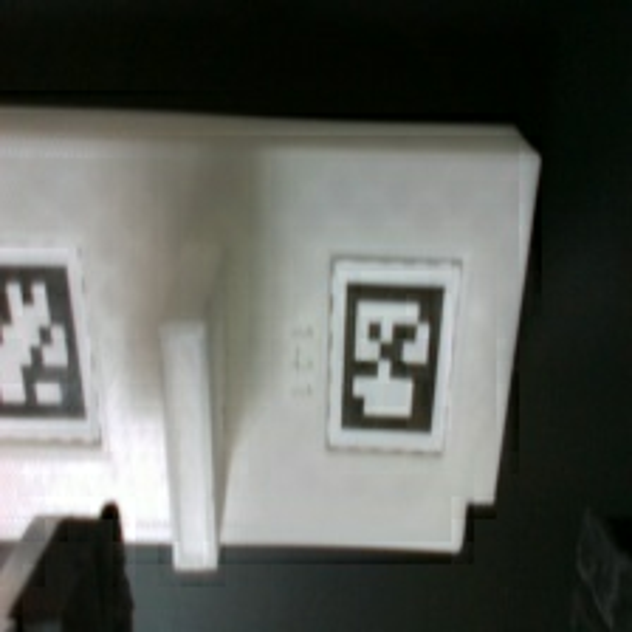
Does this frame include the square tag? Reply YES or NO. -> YES
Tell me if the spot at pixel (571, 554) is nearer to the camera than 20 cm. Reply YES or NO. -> YES
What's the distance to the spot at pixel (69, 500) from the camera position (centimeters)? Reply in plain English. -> It's 10.2 cm away.
